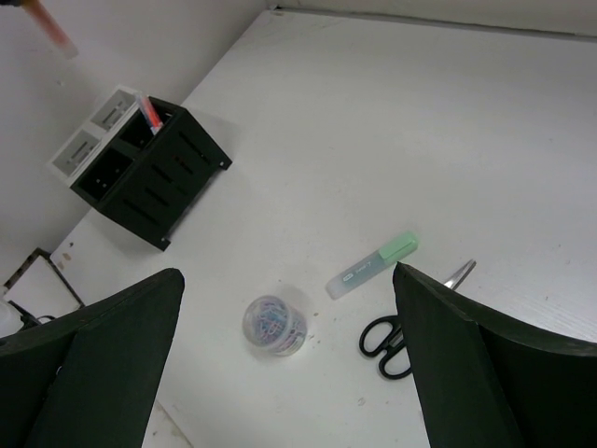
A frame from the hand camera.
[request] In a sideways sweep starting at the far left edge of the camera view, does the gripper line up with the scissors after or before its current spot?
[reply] After.
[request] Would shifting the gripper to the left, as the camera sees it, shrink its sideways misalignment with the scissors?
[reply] No.
